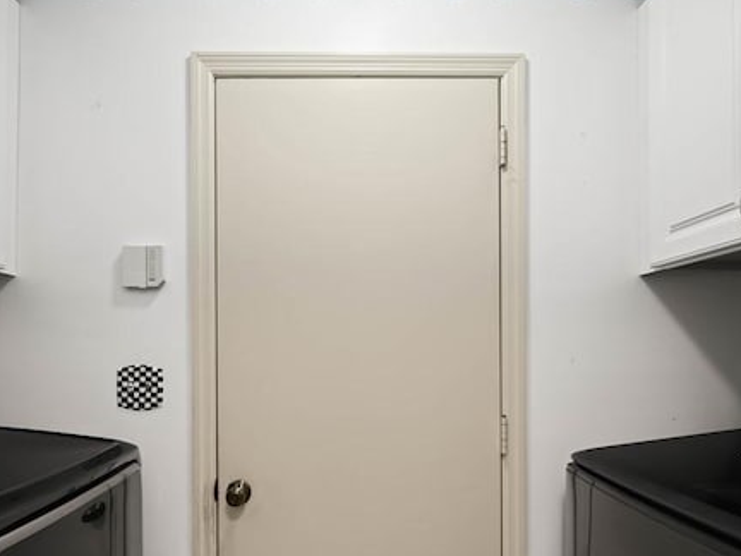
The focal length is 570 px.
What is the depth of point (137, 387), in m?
1.46
